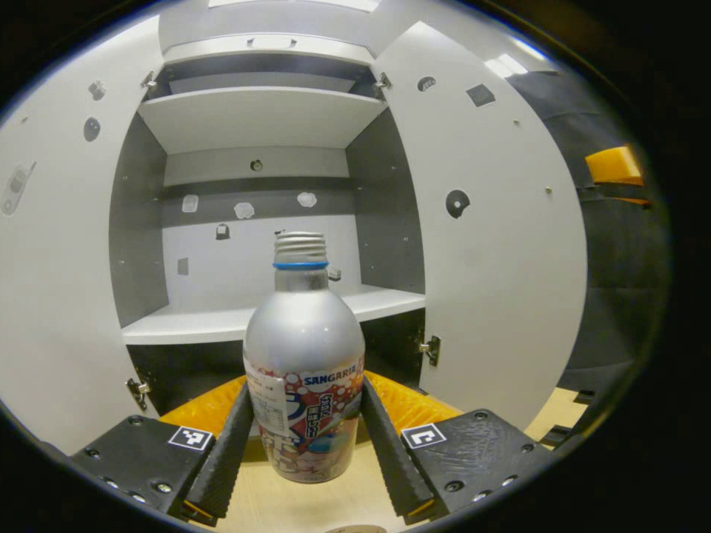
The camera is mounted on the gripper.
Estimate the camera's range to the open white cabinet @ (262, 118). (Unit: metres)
approx. 0.379 m
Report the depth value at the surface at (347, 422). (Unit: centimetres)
approx. 9.7 cm
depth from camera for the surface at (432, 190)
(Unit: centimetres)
approx. 32.8 cm
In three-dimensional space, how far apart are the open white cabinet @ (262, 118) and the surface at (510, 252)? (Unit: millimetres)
approx. 513 mm
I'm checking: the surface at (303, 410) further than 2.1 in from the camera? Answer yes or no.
yes
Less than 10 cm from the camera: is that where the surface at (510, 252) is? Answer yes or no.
no
